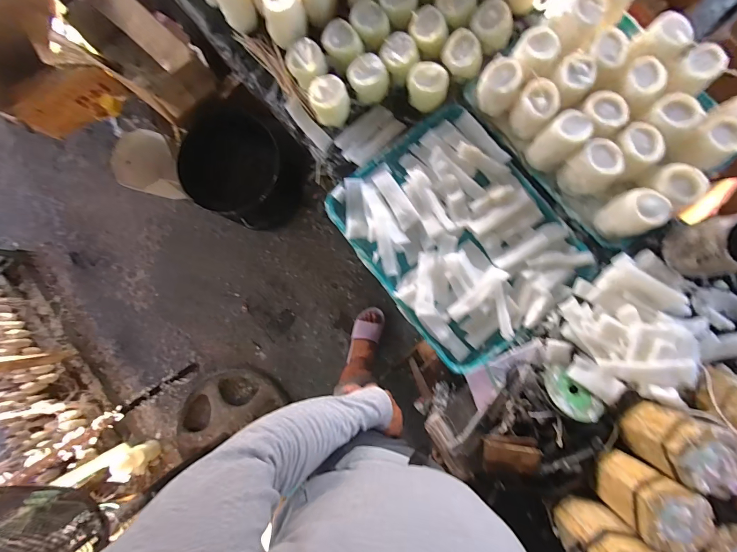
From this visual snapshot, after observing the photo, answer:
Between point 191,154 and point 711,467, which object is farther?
point 191,154

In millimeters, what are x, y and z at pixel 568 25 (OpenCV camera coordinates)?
(356, -447, 612)

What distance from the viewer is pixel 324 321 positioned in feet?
4.363

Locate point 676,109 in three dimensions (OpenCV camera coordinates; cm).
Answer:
(50.9, -27.5, 56.9)

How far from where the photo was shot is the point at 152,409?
1290 millimetres

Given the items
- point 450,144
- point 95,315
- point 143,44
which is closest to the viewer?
point 450,144

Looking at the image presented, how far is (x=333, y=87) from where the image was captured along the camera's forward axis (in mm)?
644

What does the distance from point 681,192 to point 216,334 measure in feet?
4.559

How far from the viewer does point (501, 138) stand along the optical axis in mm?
666

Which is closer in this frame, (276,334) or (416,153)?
(416,153)

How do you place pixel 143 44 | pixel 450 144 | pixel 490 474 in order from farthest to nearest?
pixel 143 44 > pixel 450 144 > pixel 490 474

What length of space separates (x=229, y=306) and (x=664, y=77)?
1.361 metres

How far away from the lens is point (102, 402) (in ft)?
4.279

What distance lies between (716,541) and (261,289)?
4.206 ft

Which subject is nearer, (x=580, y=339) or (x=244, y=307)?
(x=580, y=339)

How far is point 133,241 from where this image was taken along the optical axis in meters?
1.345

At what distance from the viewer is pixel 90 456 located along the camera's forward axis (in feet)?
3.927

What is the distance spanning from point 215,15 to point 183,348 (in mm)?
1106

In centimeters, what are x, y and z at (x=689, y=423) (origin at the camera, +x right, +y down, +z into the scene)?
(43.4, 20.0, 46.6)

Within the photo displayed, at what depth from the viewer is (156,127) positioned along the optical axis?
1.257 metres

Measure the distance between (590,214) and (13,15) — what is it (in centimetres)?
172.9

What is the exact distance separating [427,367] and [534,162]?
2.169ft

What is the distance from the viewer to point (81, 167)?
139.0 centimetres
